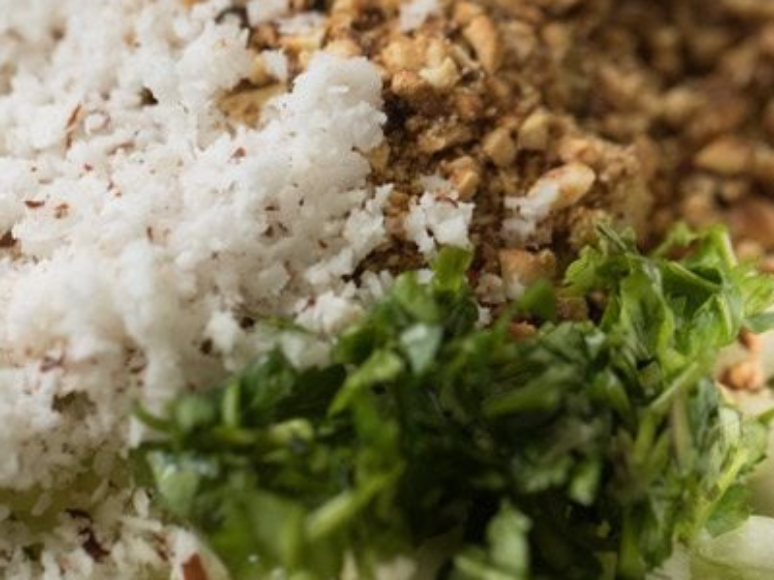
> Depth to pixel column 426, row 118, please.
Pixel column 426, row 118 appears at a camera distance of 27.4 cm.
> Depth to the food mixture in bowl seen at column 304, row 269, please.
The food mixture in bowl seen at column 304, row 269 appears at a camera distance of 26.1 cm.
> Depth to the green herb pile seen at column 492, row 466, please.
The green herb pile seen at column 492, row 466 appears at a camera distance of 24.5 cm.
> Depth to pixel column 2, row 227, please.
Pixel column 2, row 227 appears at a camera distance of 26.8 cm.
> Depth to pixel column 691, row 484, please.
Pixel column 691, row 484 appears at a camera distance of 25.1 cm.
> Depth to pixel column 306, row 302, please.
Pixel column 306, row 302 appears at a camera distance of 25.8 cm.
